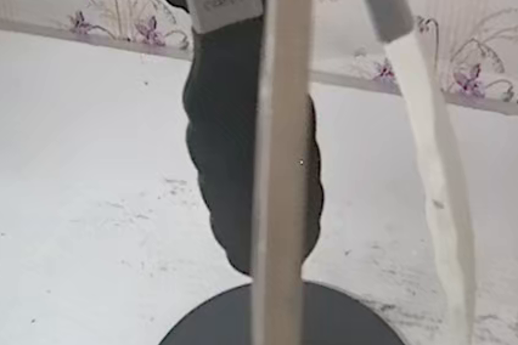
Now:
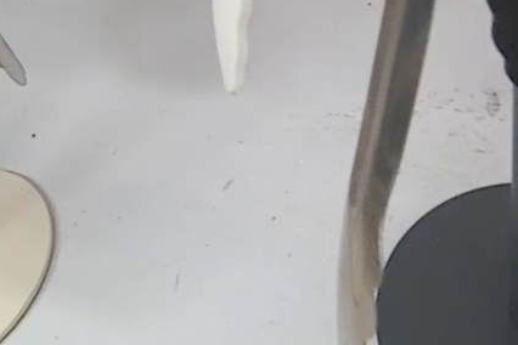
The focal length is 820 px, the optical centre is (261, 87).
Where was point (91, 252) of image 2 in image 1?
out of view
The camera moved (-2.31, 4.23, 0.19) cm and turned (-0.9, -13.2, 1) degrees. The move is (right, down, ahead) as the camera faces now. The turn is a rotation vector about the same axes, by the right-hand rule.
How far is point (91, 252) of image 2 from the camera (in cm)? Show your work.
Match in image 1: out of view, so can't triangulate
Estimated depth ≈ 45.0 cm
